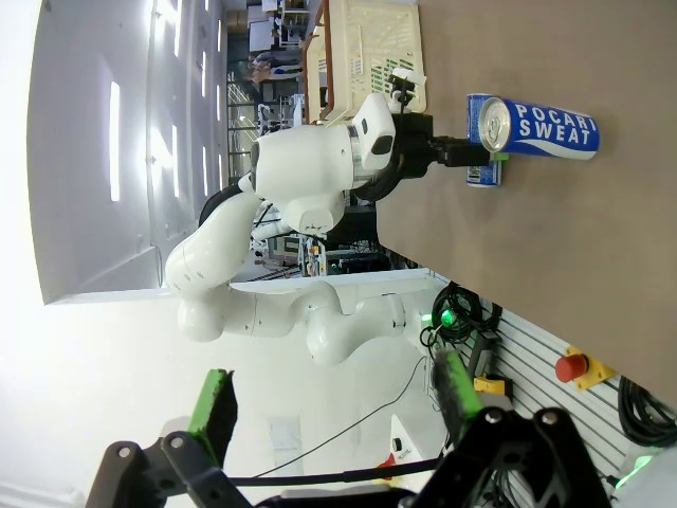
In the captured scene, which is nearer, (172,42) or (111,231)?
(111,231)

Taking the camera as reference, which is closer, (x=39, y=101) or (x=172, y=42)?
(x=39, y=101)

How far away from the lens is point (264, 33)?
18.765ft

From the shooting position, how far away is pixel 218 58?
18.951ft

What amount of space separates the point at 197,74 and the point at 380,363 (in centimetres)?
529.6

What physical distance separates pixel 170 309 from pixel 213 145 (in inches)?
194.20

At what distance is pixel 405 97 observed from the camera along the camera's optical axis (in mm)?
443

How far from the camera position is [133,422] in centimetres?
192.6

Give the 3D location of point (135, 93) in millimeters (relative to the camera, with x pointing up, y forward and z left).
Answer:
(1735, 3273, 2057)

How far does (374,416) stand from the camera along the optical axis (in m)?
2.244

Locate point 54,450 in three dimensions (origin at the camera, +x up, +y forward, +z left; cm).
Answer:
(-126.5, 182.3, 189.4)

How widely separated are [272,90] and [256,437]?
580.5 cm

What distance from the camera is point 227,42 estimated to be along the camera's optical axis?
581.4 centimetres

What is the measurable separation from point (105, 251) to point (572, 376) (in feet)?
10.286

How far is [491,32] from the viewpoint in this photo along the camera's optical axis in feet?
1.528

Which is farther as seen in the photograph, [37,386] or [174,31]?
[174,31]

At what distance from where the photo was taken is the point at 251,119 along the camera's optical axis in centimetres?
619.0
